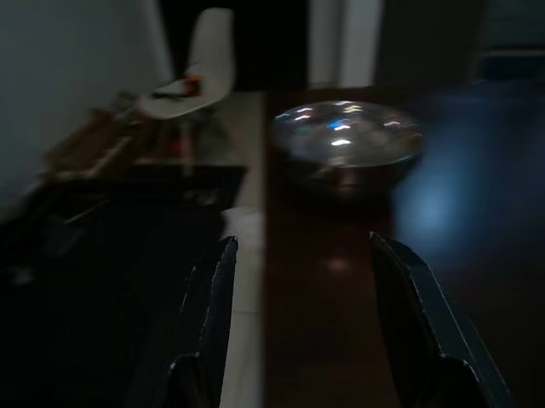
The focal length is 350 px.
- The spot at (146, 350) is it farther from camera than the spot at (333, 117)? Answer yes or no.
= No.
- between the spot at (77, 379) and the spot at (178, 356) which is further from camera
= spot at (77, 379)
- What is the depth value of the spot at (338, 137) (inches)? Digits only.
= 15.7
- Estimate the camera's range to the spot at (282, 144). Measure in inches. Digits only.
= 14.7
